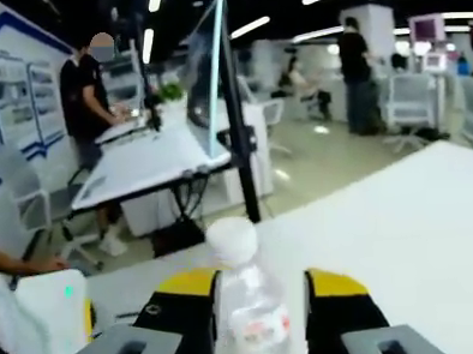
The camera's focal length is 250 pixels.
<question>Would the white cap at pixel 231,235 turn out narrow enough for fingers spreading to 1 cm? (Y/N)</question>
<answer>N</answer>
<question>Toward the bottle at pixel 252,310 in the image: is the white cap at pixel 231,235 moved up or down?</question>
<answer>down</answer>
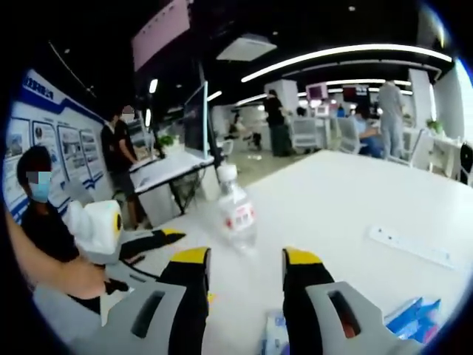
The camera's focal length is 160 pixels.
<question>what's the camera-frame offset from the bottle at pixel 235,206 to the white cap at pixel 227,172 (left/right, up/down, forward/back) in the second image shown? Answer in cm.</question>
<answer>left: 1.2 cm, then up: 5.8 cm, then back: 1.0 cm</answer>
